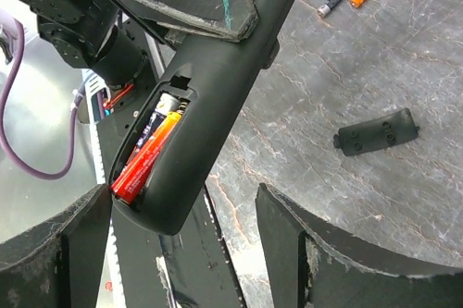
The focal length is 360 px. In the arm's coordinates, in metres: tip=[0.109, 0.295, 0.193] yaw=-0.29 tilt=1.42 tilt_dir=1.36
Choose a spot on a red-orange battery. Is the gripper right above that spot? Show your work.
Red-orange battery: pixel (129, 184)
Going straight down, the gripper lands at: (182, 191)
Error right in the image ≈ -0.019 m
Error up in the image ≈ 0.004 m
Image right, in the arm's axes = (cos(yaw), sin(yaw)) = (cos(-0.29), sin(-0.29)) = (0.958, -0.286)
Image up, in the arm's axes = (-sin(yaw), cos(yaw)) = (0.286, 0.958)
Move = error right × image right + error up × image up = -0.019 × (0.958, -0.286) + 0.004 × (0.286, 0.958) = (-0.017, 0.009) m
New position = tip + move = (0.109, 0.295) + (-0.017, 0.009) = (0.092, 0.304) m
Distance to move = √((-0.017)² + 0.009²) = 0.019 m
Lined up (within 0.02 m)? 0.019 < 0.02, so yes
